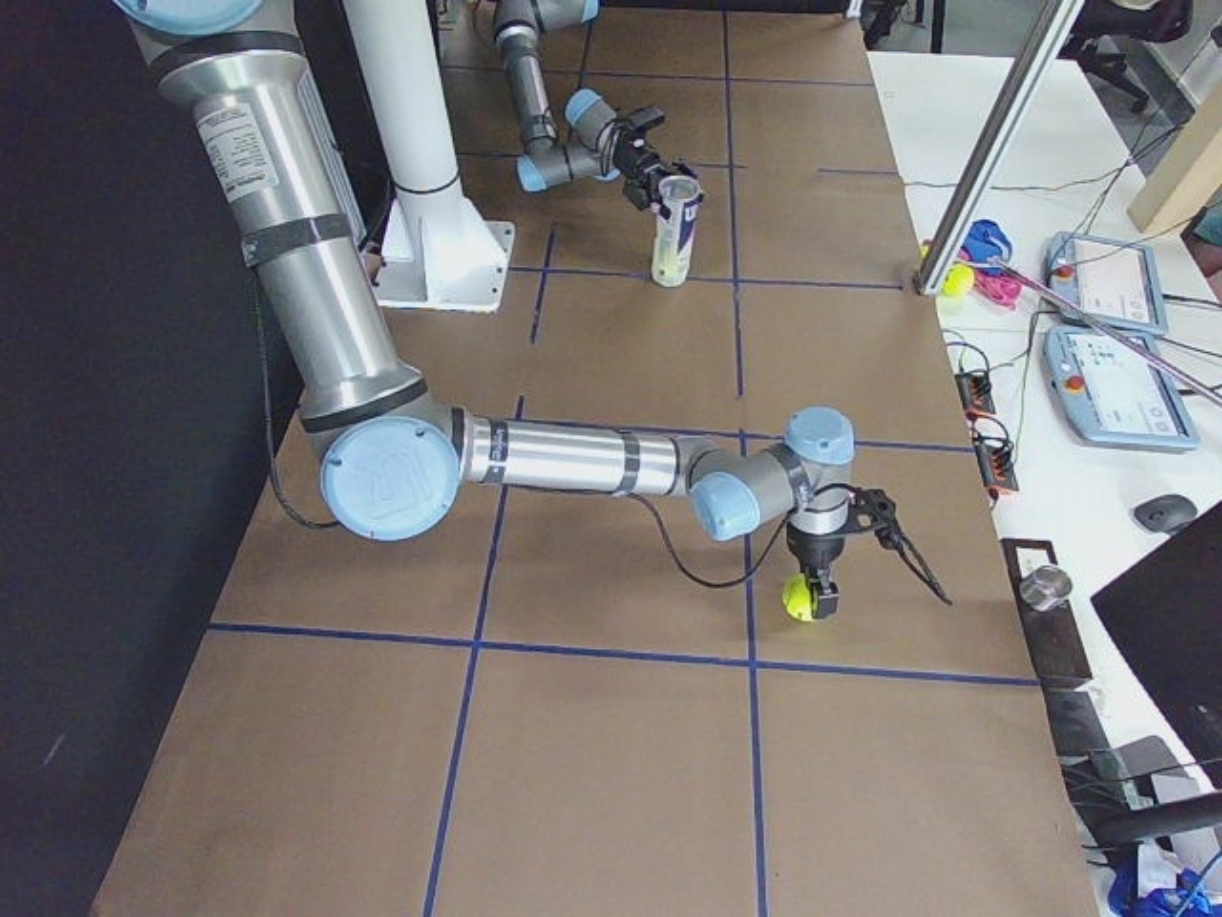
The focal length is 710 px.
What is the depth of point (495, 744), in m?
0.946
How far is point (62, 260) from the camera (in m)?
0.802
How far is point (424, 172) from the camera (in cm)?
123.5
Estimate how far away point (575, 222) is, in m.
1.578
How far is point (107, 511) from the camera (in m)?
0.932
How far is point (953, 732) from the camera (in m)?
0.955
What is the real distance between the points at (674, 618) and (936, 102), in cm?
183.0
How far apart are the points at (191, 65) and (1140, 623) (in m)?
1.204
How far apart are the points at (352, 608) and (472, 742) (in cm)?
27.6
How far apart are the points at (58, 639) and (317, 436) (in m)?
0.542
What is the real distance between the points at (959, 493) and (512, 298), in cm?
90.7
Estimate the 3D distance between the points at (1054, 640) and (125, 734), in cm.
138.1
